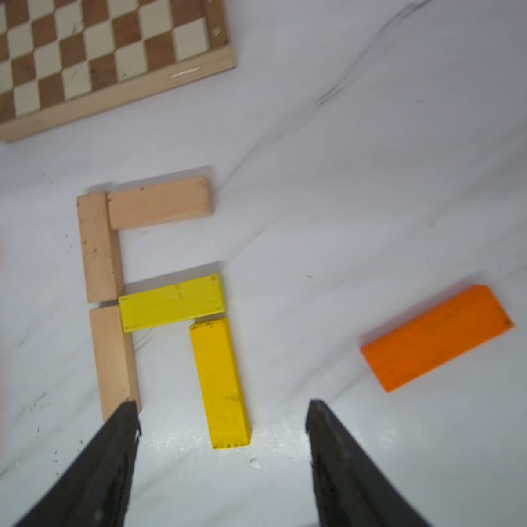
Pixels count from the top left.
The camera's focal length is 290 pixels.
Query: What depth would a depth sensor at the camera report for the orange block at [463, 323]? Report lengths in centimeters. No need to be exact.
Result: 19cm
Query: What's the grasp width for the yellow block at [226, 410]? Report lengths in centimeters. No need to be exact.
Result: 3cm
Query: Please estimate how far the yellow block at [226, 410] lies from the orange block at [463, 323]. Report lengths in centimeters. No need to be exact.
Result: 18cm
